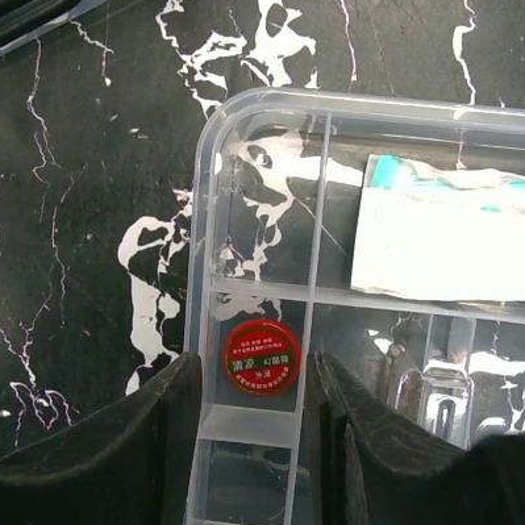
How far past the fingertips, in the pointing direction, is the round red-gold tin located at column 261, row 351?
0.6 in
